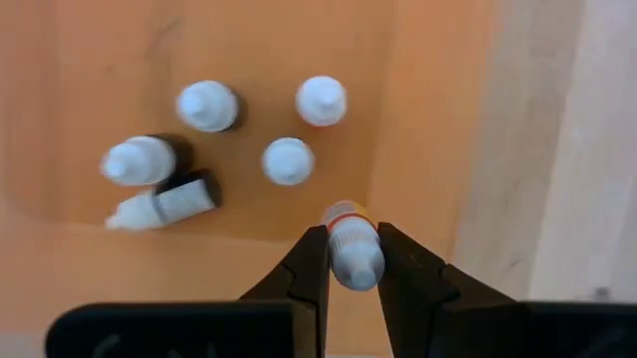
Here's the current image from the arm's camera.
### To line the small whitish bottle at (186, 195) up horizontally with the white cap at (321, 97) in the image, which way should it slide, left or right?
right

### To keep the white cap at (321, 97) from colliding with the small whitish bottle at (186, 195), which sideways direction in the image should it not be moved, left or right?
left

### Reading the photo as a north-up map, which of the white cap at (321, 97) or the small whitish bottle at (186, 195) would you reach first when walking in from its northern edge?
the white cap

